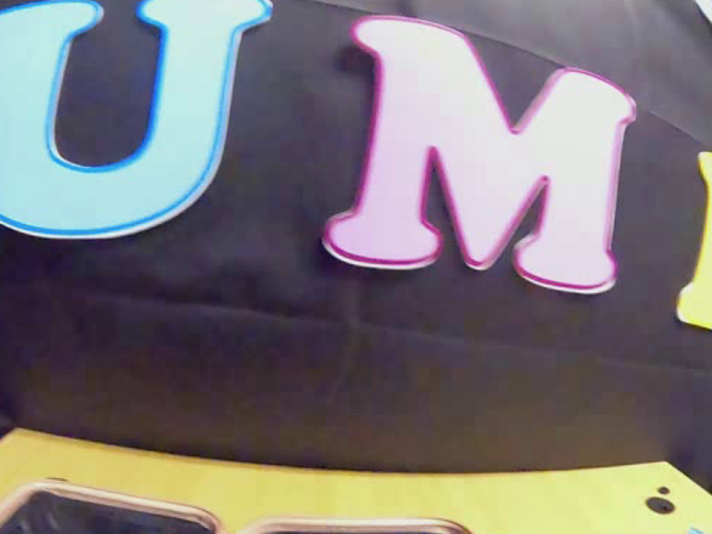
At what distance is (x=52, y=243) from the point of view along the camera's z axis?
1.347 ft

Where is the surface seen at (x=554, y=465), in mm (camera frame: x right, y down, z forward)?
(323, 333, 608)

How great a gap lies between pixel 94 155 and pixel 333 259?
0.883ft

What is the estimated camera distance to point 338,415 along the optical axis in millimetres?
531

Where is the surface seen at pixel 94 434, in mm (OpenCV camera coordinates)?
(-356, 249, 511)

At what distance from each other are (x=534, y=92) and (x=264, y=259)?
37.1cm

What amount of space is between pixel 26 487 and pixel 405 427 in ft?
1.522

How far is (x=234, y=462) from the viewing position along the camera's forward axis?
56.3 cm

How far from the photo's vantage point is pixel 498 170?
0.469m

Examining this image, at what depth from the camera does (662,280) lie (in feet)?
1.777

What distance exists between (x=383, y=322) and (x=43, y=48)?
50.9cm

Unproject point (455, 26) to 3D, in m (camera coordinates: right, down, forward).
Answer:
(0.118, -0.311, 0.444)

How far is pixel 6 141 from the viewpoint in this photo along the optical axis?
1.175ft

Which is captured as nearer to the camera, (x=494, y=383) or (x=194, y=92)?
(x=194, y=92)

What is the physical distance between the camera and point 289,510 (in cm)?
48.8

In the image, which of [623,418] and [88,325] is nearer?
[88,325]

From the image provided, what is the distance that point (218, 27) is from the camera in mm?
391

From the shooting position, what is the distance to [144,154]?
397mm

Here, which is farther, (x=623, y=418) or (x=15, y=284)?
(x=623, y=418)

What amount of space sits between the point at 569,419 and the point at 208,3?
0.737 meters

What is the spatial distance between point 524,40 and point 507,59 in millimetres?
48
